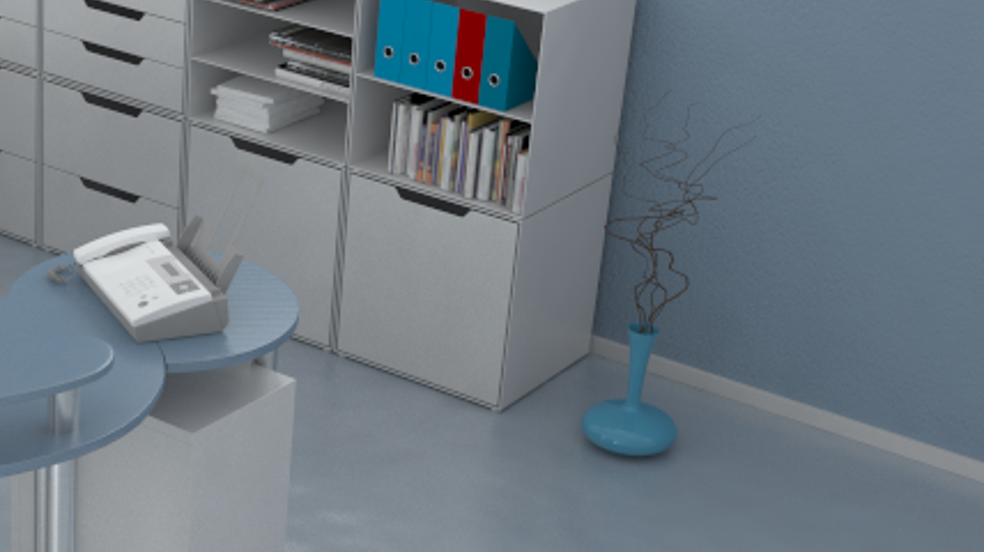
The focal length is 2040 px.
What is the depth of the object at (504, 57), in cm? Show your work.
Edge pixels: (512, 20), (503, 111)
Physical size: about 24.2 cm
Size in the image = sqrt((512 - 503)^2 + (111 - 20)^2) = 91 px
Depth = focal length * physical size / size in the image = 2040 * 24.2 / 91 = 542.5 cm
